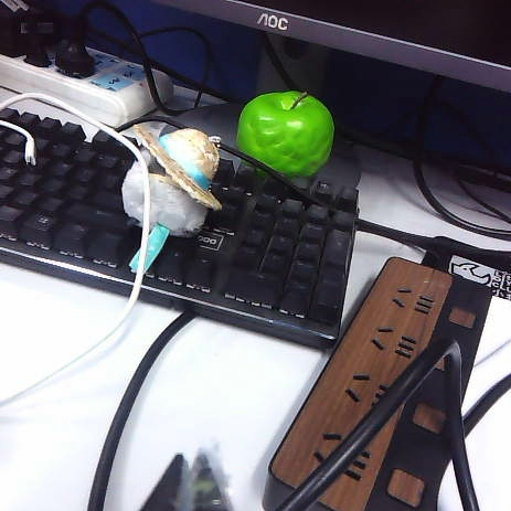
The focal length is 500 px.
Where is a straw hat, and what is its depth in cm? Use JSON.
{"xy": [187, 153], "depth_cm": 30.3}
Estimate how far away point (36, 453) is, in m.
0.25
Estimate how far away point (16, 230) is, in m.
0.33
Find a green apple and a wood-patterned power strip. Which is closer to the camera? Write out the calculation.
Green apple: at (287, 127), depth ~ 38.9 cm
Wood-patterned power strip: at (412, 302), depth ~ 31.8 cm
Comparison: 31.8 < 38.9
Closer to the camera: wood-patterned power strip
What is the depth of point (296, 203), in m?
0.36
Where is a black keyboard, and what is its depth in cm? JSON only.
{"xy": [265, 265], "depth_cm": 32.1}
